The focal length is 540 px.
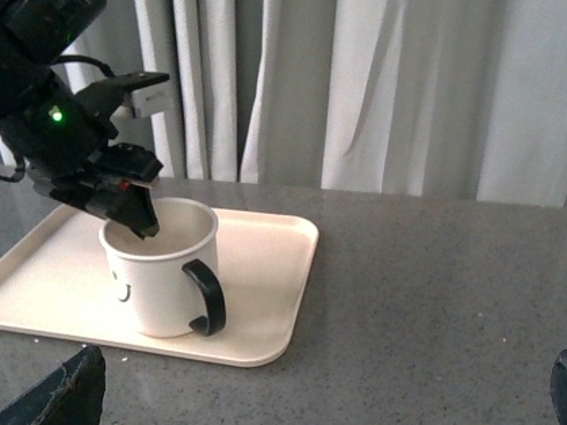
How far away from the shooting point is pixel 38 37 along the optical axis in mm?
321

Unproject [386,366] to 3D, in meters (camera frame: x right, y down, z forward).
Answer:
(0.081, 0.121, 0.417)

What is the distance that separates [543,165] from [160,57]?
451 mm

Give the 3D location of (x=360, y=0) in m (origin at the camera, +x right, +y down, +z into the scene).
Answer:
(0.077, -0.210, 0.545)

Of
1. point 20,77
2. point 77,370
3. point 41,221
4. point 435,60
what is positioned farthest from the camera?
point 41,221

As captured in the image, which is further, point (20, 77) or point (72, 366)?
point (20, 77)

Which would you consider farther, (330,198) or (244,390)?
(330,198)

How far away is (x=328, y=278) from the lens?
51.9 cm

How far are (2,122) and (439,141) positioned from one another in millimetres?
461

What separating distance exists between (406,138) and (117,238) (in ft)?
1.158

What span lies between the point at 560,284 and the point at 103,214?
41.7 cm

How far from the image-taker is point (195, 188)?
688 mm

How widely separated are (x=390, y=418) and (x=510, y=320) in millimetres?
161

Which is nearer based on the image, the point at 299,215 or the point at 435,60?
the point at 435,60

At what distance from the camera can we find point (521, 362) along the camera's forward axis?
1.375ft

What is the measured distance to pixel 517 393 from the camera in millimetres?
392

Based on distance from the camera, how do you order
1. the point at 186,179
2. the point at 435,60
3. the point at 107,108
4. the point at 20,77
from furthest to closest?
the point at 186,179, the point at 435,60, the point at 107,108, the point at 20,77

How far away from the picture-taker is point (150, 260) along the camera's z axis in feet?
1.300

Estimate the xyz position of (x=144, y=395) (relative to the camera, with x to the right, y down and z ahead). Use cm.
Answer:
(-10.3, 13.6, 39.1)

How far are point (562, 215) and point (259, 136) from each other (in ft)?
1.209

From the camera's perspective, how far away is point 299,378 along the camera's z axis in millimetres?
406

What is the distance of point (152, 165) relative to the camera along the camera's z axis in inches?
15.11

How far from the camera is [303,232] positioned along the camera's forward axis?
0.586 meters
